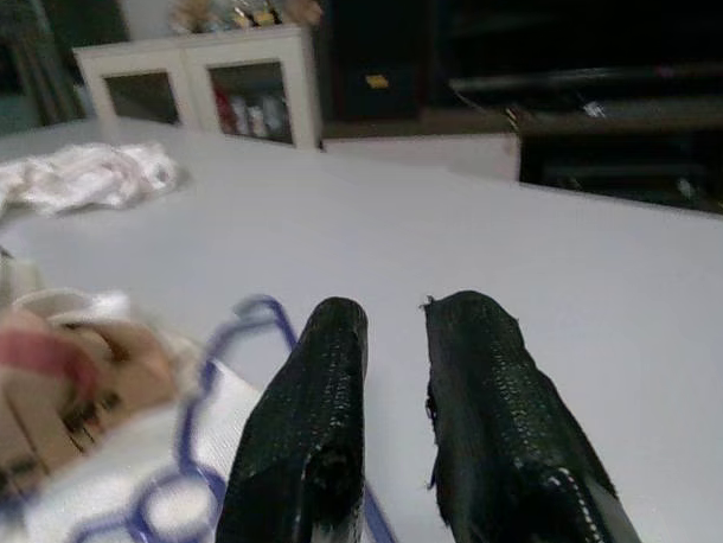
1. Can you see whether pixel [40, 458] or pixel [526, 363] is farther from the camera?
pixel [40, 458]
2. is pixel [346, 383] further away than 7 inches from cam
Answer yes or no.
no
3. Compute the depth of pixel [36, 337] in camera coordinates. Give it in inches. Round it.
about 8 inches
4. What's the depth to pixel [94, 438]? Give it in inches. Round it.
about 10 inches
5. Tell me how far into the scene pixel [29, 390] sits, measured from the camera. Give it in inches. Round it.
about 8 inches
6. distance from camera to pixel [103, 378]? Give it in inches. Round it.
about 10 inches
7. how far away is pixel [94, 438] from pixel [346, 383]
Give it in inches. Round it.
about 9 inches
